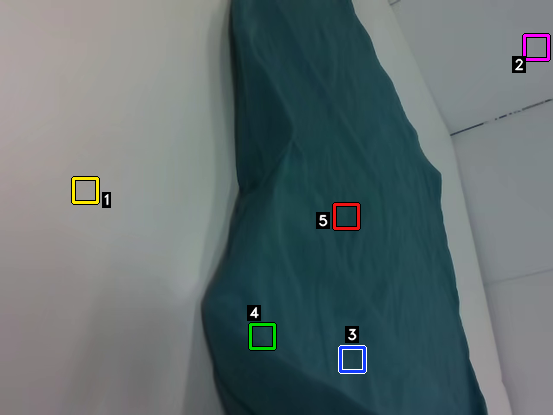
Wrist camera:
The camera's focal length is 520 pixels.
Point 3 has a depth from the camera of 33.7 cm.
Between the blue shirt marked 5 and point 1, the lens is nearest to point 1.
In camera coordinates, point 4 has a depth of 23.2 cm.
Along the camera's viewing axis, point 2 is 100.8 cm out.
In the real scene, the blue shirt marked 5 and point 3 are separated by 11.6 cm, point to point.
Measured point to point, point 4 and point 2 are 99.5 cm apart.
